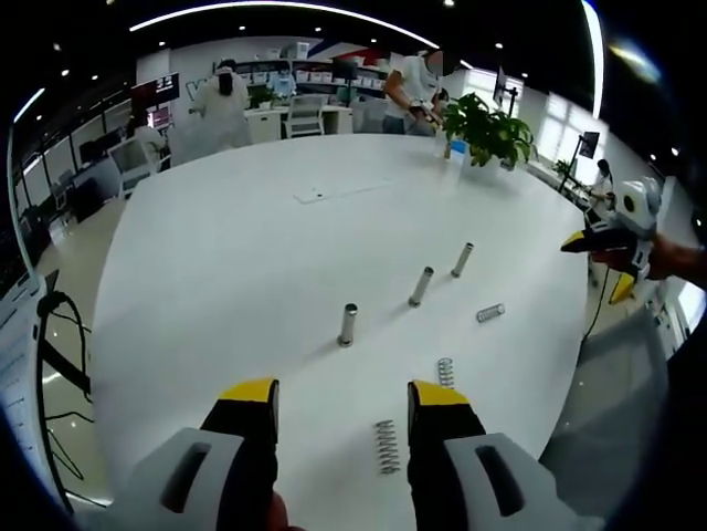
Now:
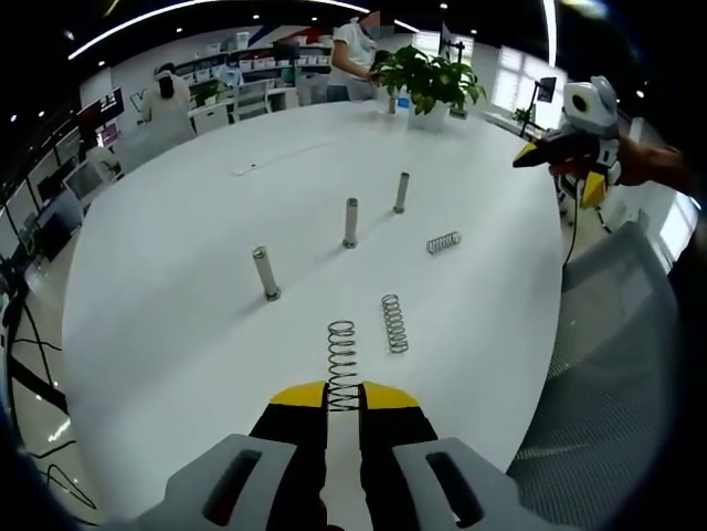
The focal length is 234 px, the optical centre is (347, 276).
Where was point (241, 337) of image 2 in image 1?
[312, 378]
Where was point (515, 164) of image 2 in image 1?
[562, 248]
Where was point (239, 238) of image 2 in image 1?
[309, 275]
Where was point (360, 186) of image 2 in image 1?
[423, 241]
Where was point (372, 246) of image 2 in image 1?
[433, 308]
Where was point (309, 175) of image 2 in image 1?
[376, 220]
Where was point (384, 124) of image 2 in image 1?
[440, 170]
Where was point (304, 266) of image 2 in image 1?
[374, 318]
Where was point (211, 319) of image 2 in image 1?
[281, 354]
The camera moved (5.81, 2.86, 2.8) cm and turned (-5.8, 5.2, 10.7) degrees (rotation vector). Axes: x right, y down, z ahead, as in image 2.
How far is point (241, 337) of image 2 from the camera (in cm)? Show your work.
In image 1: (312, 378)
Lens distortion: too large to triangulate
Depth by eye ≈ 18.7 cm
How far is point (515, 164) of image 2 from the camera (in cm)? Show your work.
In image 1: (562, 248)
Lens distortion: too large to triangulate
Depth by eye ≈ 22.1 cm
